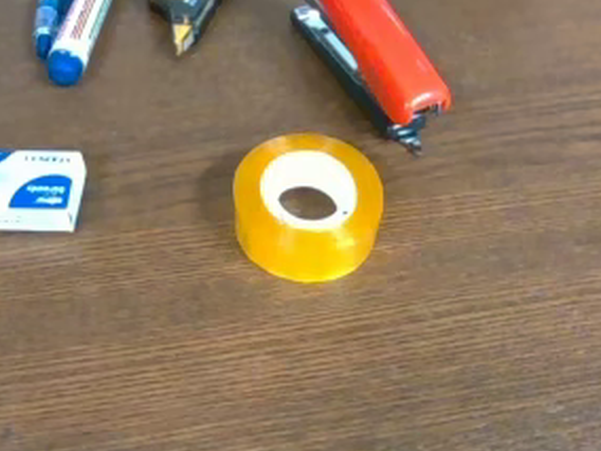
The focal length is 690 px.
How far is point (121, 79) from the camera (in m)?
0.30
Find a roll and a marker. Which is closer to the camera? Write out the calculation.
Roll: pixel (301, 248), depth: about 23.6 cm
Marker: pixel (66, 60), depth: about 28.8 cm
Comparison: 23.6 < 28.8
Closer to the camera: roll
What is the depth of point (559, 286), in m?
0.25
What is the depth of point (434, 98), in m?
0.26
